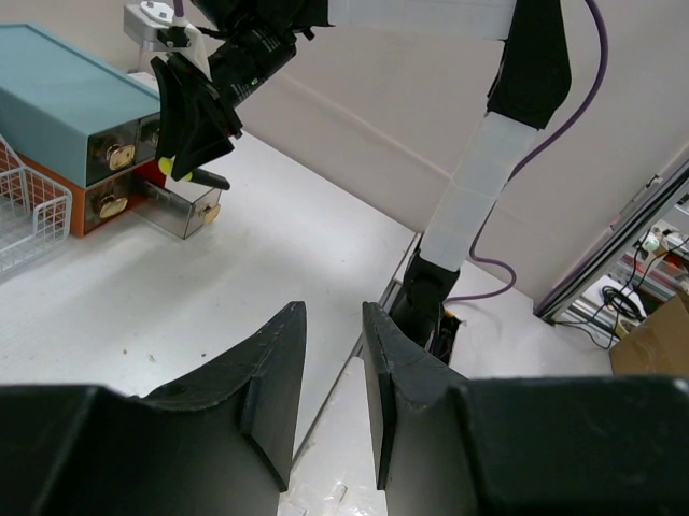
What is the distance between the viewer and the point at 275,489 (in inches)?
3.72

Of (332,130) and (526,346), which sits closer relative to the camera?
(526,346)

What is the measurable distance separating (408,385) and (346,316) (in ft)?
1.78

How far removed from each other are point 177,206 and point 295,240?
0.648ft

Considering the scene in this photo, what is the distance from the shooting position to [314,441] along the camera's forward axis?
0.45 meters

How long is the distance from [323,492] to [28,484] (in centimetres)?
43.8

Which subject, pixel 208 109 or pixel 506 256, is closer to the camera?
pixel 208 109

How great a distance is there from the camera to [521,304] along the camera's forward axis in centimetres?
83.5

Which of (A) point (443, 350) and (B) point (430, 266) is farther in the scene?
(A) point (443, 350)

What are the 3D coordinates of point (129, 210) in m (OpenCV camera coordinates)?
(-0.308, -0.076, 0.591)

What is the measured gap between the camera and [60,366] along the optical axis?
1.318 feet

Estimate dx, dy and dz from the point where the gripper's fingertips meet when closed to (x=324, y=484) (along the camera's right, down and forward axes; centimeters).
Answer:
(-1.7, 20.6, 27.2)

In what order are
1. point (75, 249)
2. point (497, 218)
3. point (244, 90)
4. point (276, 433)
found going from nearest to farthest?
point (276, 433) < point (244, 90) < point (75, 249) < point (497, 218)

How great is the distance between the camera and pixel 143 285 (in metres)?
0.51

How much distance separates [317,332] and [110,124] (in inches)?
13.80

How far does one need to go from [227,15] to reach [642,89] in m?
0.62

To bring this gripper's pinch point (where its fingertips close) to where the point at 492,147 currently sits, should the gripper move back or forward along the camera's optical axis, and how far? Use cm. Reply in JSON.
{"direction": "forward", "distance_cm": 28.4}

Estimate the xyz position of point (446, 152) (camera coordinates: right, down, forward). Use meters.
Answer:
(0.188, -0.213, 0.799)

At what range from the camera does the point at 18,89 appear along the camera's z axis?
445 mm

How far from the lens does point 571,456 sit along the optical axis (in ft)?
0.10

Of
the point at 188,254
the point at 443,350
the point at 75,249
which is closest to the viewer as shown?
the point at 75,249

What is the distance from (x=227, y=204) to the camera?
696mm

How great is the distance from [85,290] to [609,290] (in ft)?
3.63

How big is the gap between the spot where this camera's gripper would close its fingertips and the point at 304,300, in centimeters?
46.0

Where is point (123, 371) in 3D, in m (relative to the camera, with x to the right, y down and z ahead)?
(-0.227, 0.109, 0.423)

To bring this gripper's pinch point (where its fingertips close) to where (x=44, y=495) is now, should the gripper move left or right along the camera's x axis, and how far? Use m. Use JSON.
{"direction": "left", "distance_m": 0.016}

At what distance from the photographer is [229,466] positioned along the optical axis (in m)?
0.06
